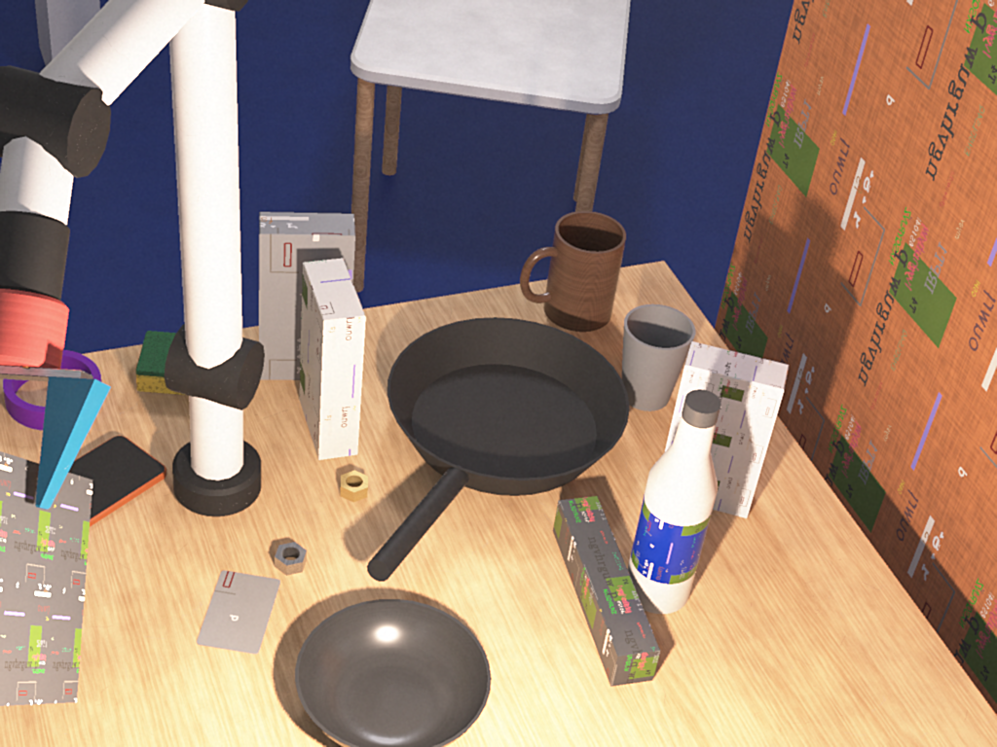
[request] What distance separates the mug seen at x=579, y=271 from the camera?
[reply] ~168 centimeters
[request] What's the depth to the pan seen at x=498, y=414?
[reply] ~161 centimeters
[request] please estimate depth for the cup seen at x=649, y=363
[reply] ~159 centimeters
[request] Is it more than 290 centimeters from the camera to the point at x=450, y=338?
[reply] nope
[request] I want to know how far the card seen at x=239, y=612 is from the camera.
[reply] ~139 centimeters
